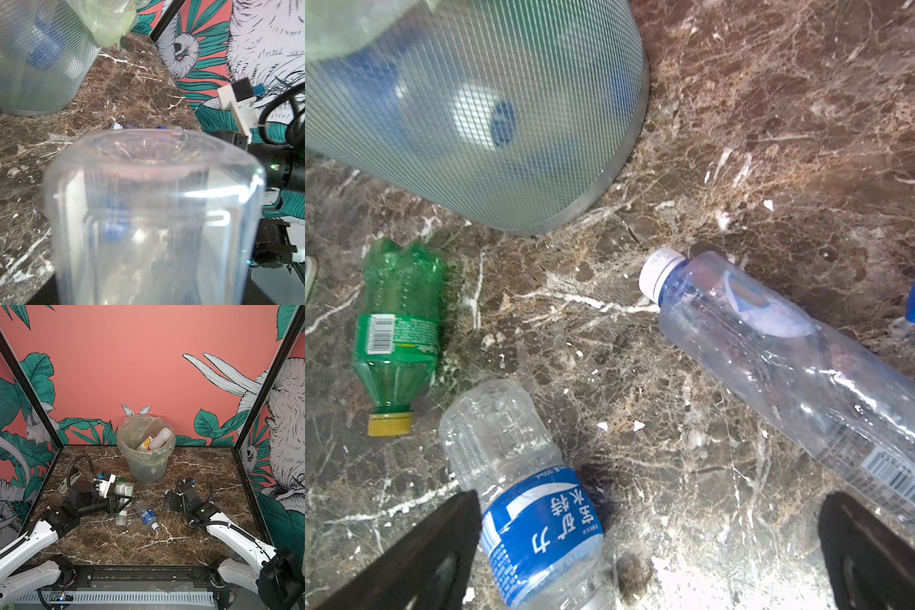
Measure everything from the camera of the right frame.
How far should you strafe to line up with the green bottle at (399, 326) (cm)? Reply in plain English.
Relative to the jaws, the side-to-side position of the green bottle at (399, 326) is 20.7 cm to the left.

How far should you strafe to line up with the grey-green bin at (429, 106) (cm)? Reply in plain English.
Relative to the jaws, the side-to-side position of the grey-green bin at (429, 106) is 10.6 cm to the left.

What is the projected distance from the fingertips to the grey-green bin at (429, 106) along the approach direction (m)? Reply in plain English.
The fingertips would draw even with the grey-green bin at (429, 106) after a forward move of 0.134 m.

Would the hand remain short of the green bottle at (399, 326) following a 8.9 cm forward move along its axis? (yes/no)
yes

